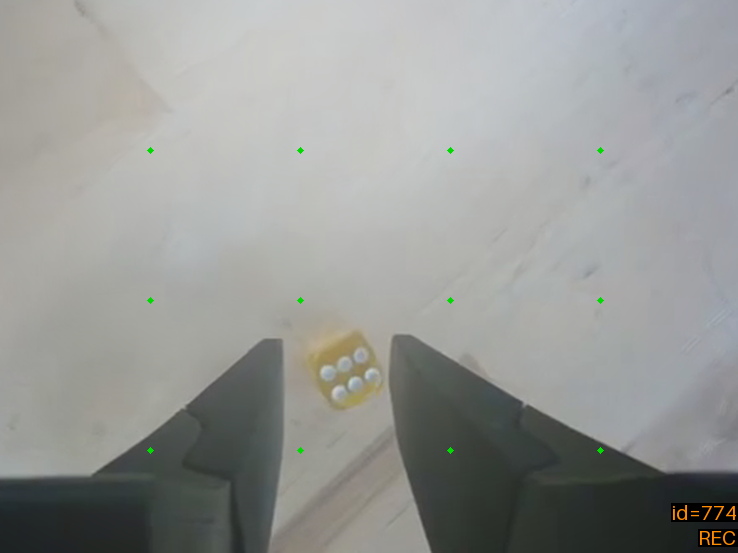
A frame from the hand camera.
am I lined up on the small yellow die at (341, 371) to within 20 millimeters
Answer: Yep
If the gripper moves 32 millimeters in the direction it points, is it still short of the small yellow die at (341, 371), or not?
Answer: Nope
